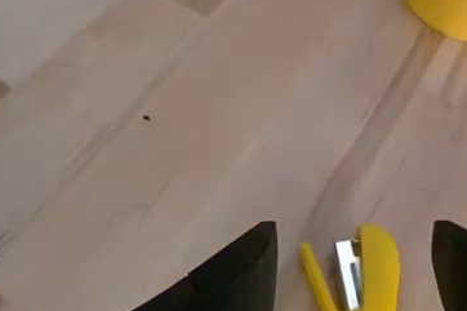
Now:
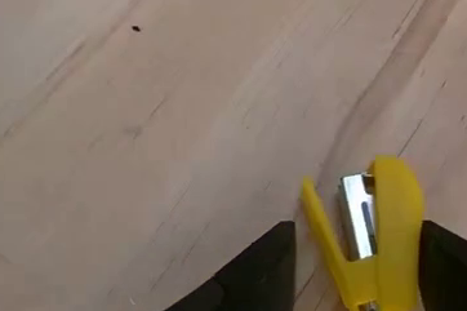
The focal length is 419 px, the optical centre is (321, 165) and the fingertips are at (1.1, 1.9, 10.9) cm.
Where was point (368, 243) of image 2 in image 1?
[355, 297]
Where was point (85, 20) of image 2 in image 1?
[103, 111]
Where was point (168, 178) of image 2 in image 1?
[172, 248]
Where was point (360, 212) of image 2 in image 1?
[349, 271]
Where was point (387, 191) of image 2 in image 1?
[370, 252]
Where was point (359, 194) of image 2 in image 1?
[348, 256]
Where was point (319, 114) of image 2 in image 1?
[300, 188]
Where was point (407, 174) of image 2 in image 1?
[385, 238]
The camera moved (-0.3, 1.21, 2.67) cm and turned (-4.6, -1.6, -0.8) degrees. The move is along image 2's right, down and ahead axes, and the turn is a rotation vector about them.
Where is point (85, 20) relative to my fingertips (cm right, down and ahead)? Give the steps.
Match in image 1: (103, 111)
Lens distortion: small
Corrected for the turn = (103, 111) rotated by (4.6, 1.6, 0.8) degrees = (116, 74)
Disparity in y = 74 - 20 = 54 px
Pixels from centre = 74 - 165 = -91 px
Depth = (focal length * move down - pixels from centre * move ahead) / disparity = (419 * 1.21 - (-91) * 2.67) / 54 = (506.99 - (-242.97)) / 54 = 749.96 / 54 = 13.9 cm
Right of the camera = (x - centre x) * depth / focal length = (85 - 321) * 13.9 / 419 = -7.8 cm
Down from the camera = (y - centre y) * depth / focal length = (20 - 165) * 13.9 / 419 = -4.8 cm
Offset = (right, down, depth) - fingertips = (-7.8, -4.8, 13.9) - (1.1, 1.9, 10.9) = (-8.9, -6.7, 3.0) cm
Between the fingers? no
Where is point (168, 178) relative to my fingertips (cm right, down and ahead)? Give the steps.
Match in image 1: (172, 248)
Lens distortion: small
Corrected for the turn = (172, 248) rotated by (4.6, 1.6, 0.8) degrees = (186, 211)
Disparity in y = 211 - 178 = 33 px
Pixels from centre = 211 - 165 = 46 px
Depth = (focal length * move down - pixels from centre * move ahead) / disparity = (419 * 1.21 - 46 * 2.67) / 33 = (506.99 - 122.82) / 33 = 384.17 / 33 = 11.6 cm
Right of the camera = (x - centre x) * depth / focal length = (168 - 321) * 11.6 / 419 = -4.2 cm
Down from the camera = (y - centre y) * depth / focal length = (178 - 165) * 11.6 / 419 = 0.4 cm
Offset = (right, down, depth) - fingertips = (-4.2, 0.4, 11.6) - (1.1, 1.9, 10.9) = (-5.3, -1.5, 0.7) cm
Between the fingers? no
